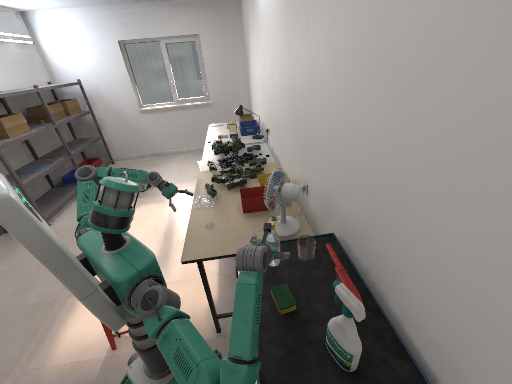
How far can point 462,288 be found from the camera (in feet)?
1.695

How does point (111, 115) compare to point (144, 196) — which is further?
point (111, 115)

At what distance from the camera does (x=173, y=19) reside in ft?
13.482

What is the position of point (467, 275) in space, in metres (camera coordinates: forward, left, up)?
(0.501, -0.452, -0.178)

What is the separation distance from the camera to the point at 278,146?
243.9 cm

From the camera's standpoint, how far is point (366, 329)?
76.6 centimetres

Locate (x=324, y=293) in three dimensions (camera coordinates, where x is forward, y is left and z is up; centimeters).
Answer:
(89.2, -26.1, -38.6)

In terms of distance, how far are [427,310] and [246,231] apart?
1.013 meters

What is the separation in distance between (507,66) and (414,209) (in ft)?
1.160

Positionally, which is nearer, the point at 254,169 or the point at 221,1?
the point at 254,169

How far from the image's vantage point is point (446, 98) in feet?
1.626

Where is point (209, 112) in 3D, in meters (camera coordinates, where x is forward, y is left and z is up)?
(4.938, 0.980, 1.676)

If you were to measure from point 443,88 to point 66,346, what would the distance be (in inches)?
102.37

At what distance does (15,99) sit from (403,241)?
17.102ft

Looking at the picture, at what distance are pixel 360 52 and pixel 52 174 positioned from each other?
508.9 cm

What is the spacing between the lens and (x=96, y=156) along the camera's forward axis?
16.715ft

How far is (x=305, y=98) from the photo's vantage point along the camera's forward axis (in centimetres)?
139.5

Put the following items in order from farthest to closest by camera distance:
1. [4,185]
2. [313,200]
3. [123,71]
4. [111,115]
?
[111,115]
[123,71]
[313,200]
[4,185]

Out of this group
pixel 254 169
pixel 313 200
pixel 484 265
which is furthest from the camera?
pixel 254 169

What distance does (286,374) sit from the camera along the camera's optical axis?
676mm

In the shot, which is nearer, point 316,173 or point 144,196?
point 316,173

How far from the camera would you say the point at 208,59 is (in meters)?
4.468

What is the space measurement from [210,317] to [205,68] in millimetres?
4360
